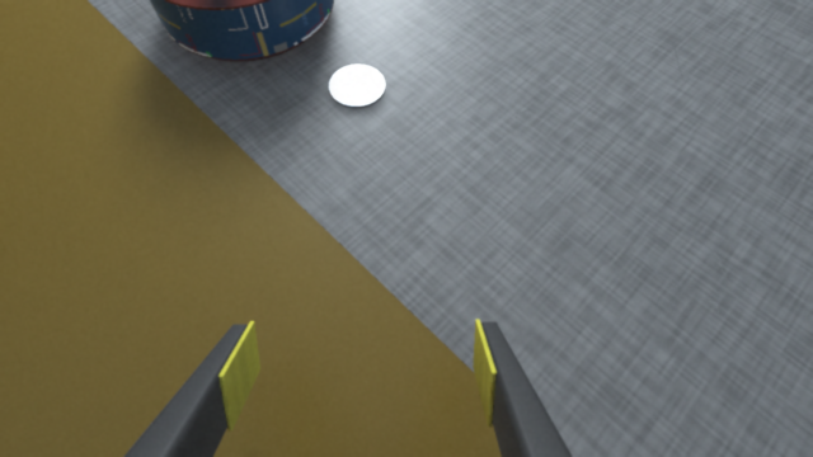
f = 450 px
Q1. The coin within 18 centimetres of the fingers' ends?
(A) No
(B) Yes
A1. (B)

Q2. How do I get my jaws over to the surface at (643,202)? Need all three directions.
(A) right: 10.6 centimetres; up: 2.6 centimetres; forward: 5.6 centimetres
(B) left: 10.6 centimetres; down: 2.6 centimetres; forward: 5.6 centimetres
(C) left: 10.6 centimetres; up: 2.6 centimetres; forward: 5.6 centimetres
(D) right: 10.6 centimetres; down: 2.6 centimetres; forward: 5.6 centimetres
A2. (A)

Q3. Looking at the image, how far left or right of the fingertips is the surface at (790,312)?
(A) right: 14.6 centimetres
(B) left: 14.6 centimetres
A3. (A)

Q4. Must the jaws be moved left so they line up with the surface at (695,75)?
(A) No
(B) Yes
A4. (A)

